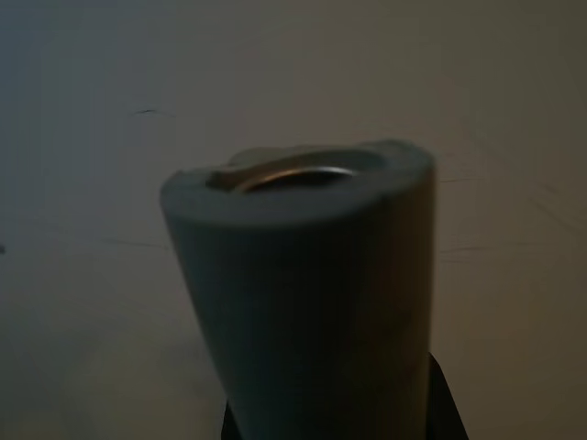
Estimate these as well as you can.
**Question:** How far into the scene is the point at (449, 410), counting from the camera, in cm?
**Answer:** 7.0

